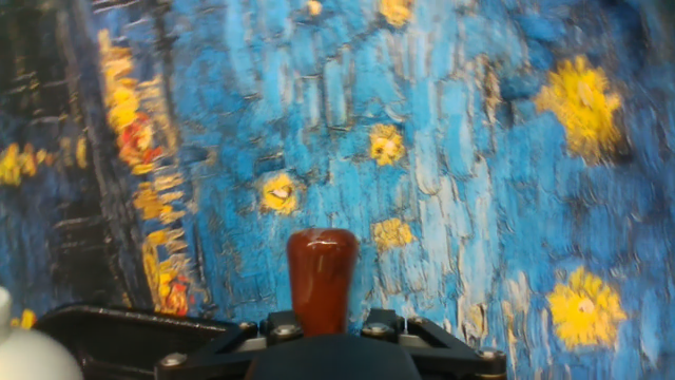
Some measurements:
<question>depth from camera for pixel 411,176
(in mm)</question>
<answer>Estimated at 289 mm.</answer>
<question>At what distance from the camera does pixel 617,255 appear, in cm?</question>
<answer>I'd estimate 28.4 cm.</answer>
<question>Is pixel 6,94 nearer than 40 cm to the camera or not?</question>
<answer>yes</answer>
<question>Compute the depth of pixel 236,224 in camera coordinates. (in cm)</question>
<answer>I'd say 29.8 cm.</answer>
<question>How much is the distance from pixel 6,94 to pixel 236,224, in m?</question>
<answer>It comes to 0.167 m.</answer>
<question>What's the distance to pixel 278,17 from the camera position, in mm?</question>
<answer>Roughly 288 mm from the viewpoint.</answer>
